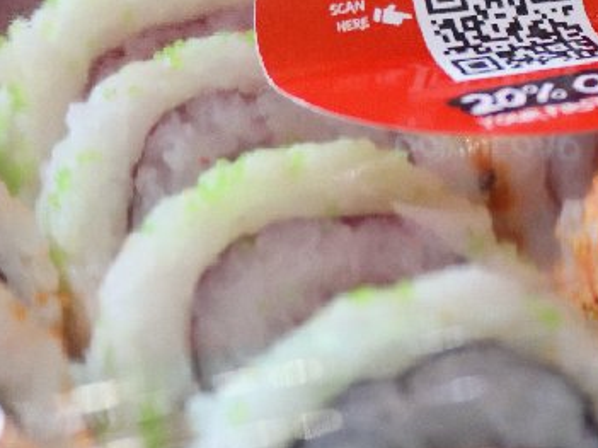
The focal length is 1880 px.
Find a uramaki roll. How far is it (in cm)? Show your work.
Pixel: (263, 266)
Endpoints: (89, 368), (426, 171)
Size in pixels = sqrt((426 - 89)^2 + (368 - 171)^2) = 390 px
Actual size: about 4.5 cm
Depth = focal length * actual size / size in pixels = 1880 * 4.5 / 390 = 21.7 cm
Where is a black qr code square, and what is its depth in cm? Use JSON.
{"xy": [505, 14], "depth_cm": 24.6}
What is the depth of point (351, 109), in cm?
22.9
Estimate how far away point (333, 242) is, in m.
0.214
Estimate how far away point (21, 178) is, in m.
0.233
